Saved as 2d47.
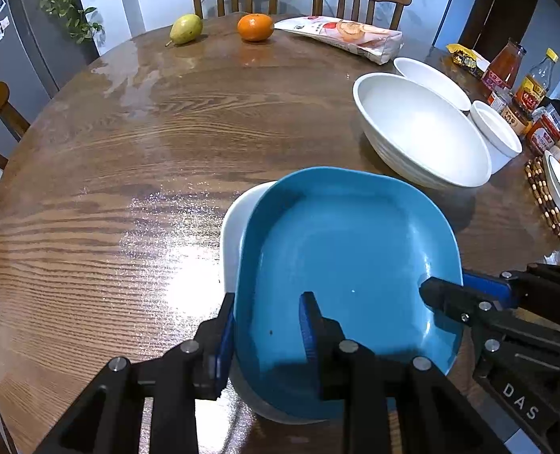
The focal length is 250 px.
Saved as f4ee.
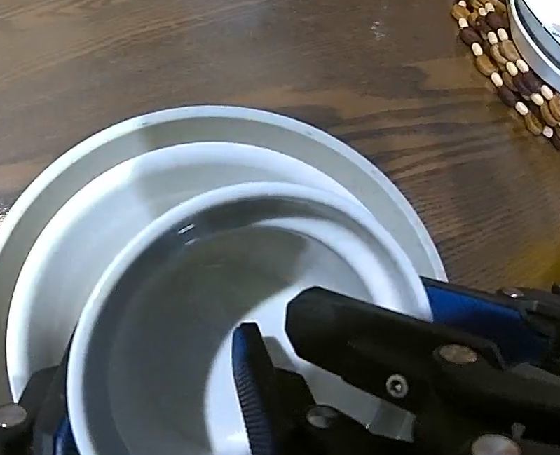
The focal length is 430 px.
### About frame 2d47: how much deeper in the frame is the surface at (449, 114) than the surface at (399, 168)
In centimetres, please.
3.0

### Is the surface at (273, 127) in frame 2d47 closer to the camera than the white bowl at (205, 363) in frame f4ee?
No

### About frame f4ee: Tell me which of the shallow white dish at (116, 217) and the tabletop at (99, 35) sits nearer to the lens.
shallow white dish

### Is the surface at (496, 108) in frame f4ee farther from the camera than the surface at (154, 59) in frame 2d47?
No

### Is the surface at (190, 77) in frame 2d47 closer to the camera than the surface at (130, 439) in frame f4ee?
No

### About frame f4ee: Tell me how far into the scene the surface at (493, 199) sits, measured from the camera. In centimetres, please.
22.8

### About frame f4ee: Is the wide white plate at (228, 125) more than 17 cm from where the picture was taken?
No

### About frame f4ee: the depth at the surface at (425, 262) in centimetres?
13.2

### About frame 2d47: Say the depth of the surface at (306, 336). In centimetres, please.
9.3

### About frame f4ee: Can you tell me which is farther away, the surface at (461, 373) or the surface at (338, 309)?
surface at (338, 309)

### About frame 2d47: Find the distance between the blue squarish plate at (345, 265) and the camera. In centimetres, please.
13.7

